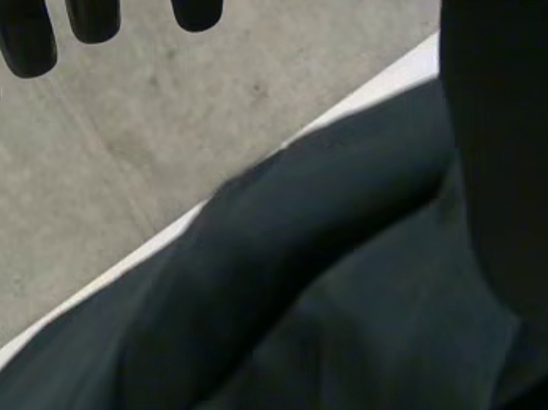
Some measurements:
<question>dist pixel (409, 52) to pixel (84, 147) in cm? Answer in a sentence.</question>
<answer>From pixel (409, 52) to pixel (84, 147) it is 47.1 centimeters.</answer>
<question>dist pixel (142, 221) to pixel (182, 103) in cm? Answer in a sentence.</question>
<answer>From pixel (142, 221) to pixel (182, 103) it is 14.9 centimeters.</answer>
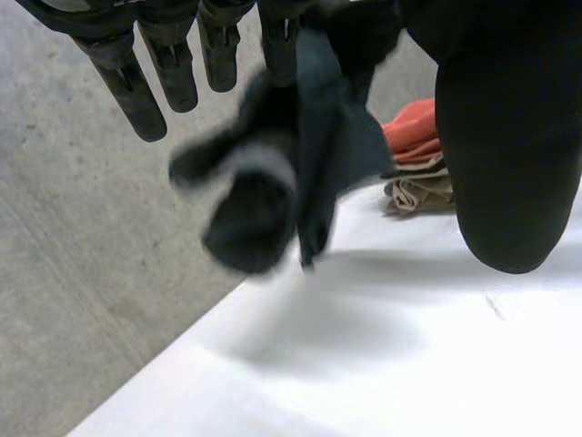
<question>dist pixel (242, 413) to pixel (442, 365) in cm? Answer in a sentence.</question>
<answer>From pixel (242, 413) to pixel (442, 365) it is 22.0 centimeters.</answer>
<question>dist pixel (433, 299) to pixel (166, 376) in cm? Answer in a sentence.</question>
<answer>From pixel (433, 299) to pixel (166, 376) it is 41.2 centimeters.</answer>
